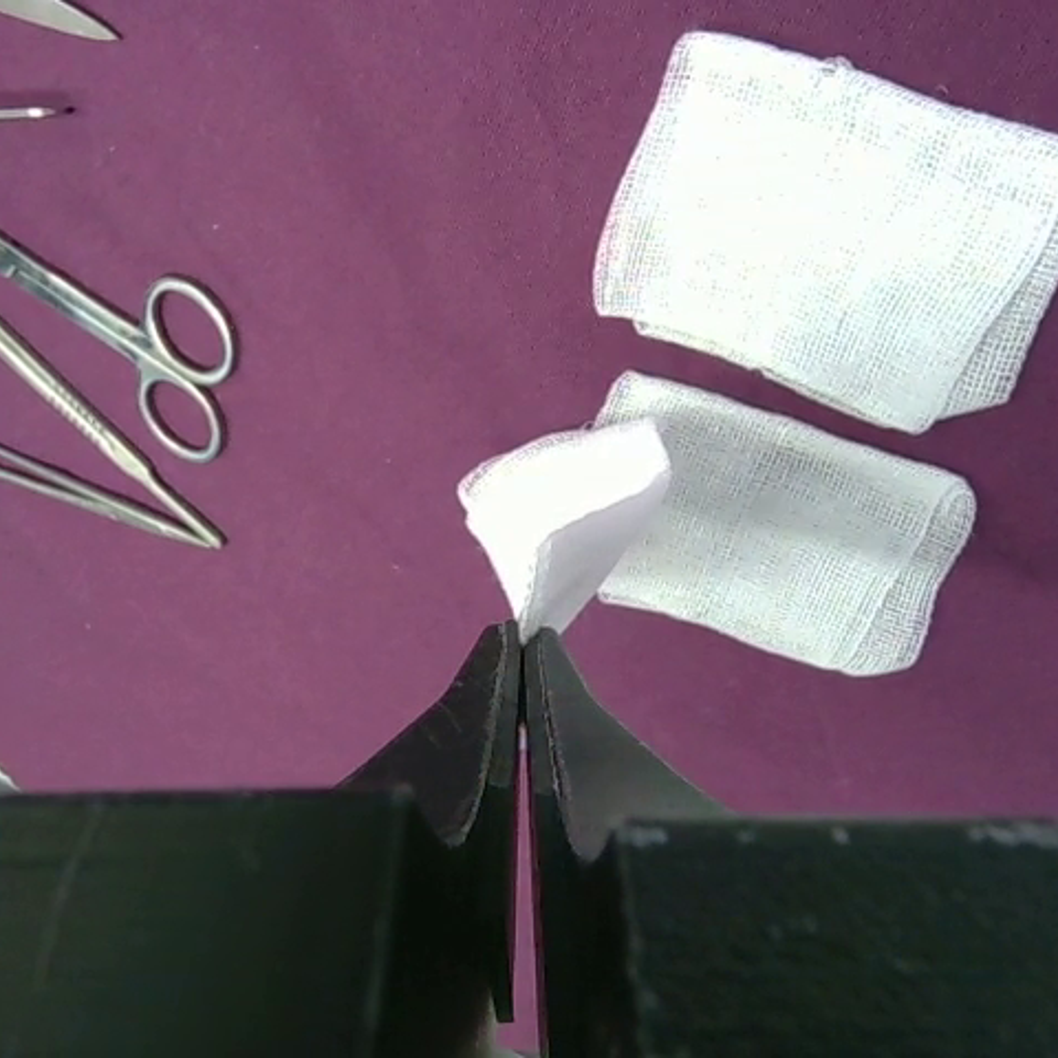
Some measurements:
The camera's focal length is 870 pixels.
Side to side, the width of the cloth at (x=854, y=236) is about 1.9 in.
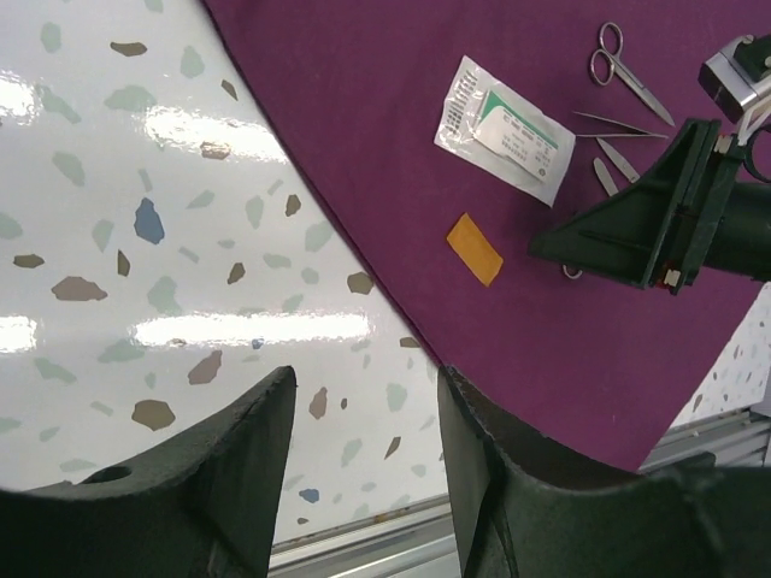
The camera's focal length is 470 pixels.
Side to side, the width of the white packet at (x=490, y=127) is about 2.4 in.
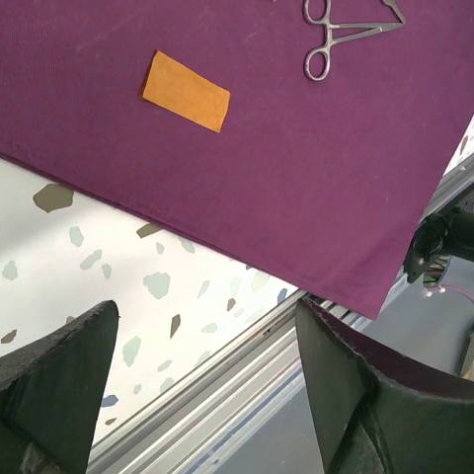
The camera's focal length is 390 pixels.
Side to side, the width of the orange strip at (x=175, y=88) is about 1.0 in.
